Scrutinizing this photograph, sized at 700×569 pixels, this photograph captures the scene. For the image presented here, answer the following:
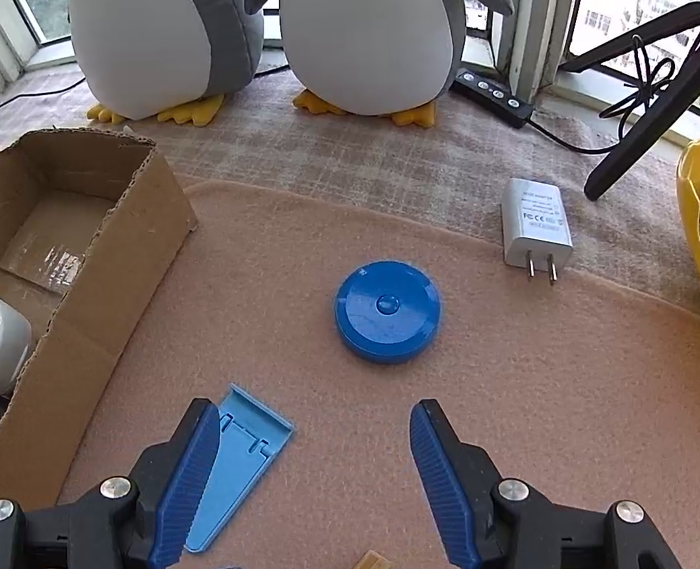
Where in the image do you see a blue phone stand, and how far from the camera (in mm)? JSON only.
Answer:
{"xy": [237, 465], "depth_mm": 166}

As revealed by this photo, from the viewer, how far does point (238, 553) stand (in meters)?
0.149

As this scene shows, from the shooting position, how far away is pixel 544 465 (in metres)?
0.161

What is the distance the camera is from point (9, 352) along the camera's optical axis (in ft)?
0.529

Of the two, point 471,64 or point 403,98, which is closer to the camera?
point 403,98

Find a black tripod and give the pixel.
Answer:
(675,81)

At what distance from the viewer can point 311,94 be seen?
0.288m

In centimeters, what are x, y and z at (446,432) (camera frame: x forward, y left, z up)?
(9.8, -2.5, -3.7)

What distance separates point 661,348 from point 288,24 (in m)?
0.301

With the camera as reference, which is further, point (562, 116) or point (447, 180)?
point (562, 116)

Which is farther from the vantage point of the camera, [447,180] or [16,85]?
[16,85]

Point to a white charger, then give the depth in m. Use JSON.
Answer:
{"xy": [537, 222], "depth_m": 0.200}

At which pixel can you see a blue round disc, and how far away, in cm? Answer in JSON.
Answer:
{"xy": [387, 310], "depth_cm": 19.0}

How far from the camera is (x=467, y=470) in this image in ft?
0.271

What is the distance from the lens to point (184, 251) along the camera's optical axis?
23.1cm

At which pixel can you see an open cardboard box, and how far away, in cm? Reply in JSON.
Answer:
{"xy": [149, 209], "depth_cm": 18.9}

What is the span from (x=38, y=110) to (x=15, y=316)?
352mm

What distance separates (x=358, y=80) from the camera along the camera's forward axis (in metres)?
0.248

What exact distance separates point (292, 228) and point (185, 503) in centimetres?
17.6

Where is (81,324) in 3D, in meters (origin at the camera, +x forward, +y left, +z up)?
(0.159, 0.120, -0.017)

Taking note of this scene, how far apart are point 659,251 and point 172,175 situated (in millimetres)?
298

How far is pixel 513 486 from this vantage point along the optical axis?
2.99 inches
